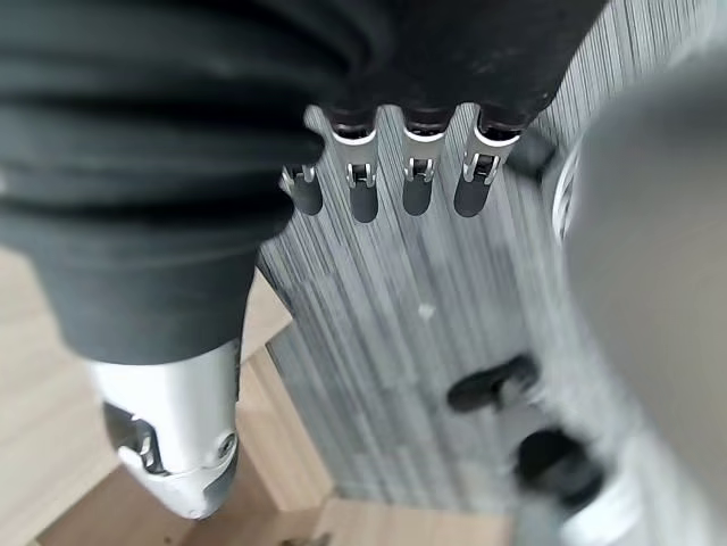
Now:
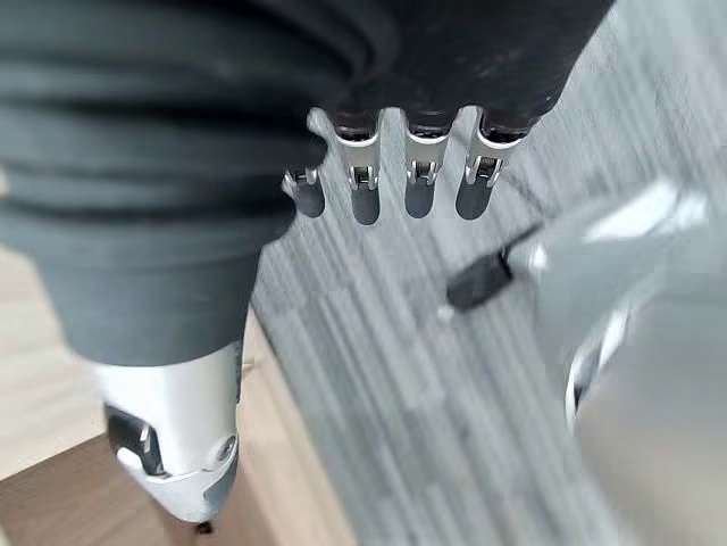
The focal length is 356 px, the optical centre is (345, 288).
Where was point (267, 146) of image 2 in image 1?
on the gripper
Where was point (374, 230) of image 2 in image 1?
[364, 227]
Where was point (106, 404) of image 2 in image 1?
on the gripper
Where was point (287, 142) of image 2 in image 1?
on the gripper
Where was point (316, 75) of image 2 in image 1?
on the gripper
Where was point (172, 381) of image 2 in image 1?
on the gripper
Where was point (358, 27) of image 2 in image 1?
on the gripper
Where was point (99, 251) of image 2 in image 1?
on the gripper
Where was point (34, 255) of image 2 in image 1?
on the gripper
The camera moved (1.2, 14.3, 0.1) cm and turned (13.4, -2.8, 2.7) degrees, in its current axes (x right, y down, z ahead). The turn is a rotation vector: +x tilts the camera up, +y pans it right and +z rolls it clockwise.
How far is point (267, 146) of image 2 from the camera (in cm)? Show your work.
In image 1: it moves with the camera, so can't triangulate
Depth by eye: about 5.8 cm
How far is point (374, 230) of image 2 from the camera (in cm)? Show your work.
In image 1: (364, 227)
Lens distortion: small
With the camera's turn undone = (364, 227) rotated by (-13.4, 2.8, -2.7) degrees = (380, 310)
Parallax in y = 310 - 230 = 80 px
Pixels from centre = 310 - 288 = 22 px
Depth = (focal length * move down - pixels from centre * move ahead) / parallax = (356 * 14.3 - 22 * 0.1) / 80 = (5090.8 - 2.2) / 80 = 5088.6 / 80 = 63.6 cm
